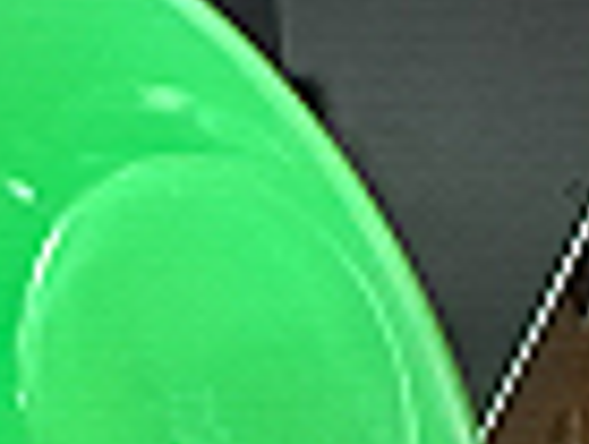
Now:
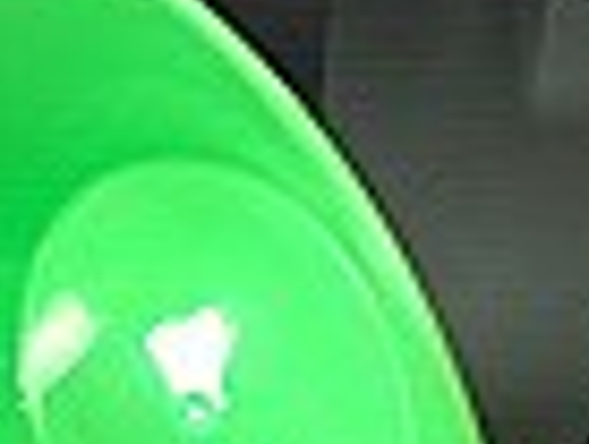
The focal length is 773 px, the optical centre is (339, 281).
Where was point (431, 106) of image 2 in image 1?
out of view
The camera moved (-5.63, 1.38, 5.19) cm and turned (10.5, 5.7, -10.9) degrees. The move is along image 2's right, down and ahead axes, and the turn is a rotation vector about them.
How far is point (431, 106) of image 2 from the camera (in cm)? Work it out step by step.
Match in image 1: out of view, so can't triangulate
Depth: about 45.9 cm
